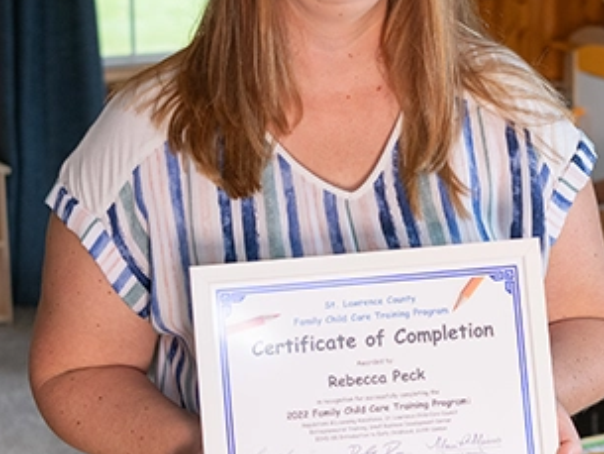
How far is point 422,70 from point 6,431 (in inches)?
142

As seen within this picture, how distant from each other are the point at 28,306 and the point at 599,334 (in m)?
4.70

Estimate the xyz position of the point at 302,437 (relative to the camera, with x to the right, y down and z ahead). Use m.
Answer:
(0.00, 0.19, 1.64)

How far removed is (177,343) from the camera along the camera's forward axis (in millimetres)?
1733

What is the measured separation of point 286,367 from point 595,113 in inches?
173

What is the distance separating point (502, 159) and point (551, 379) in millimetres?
218

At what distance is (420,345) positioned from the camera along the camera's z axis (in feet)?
5.47

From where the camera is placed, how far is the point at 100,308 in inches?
65.7

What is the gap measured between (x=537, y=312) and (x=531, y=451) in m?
0.13

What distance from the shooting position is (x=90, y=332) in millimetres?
1672

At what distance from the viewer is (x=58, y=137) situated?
6.19 m

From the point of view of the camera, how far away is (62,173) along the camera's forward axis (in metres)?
1.72

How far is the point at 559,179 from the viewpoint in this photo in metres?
1.73

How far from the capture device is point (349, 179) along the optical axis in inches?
66.6

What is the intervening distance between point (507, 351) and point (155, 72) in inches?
16.7

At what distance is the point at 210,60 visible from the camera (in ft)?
5.53

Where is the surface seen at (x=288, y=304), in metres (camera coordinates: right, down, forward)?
(-0.01, 0.07, 1.64)

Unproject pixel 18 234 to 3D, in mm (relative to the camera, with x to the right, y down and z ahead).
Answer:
(-962, 26, 6220)
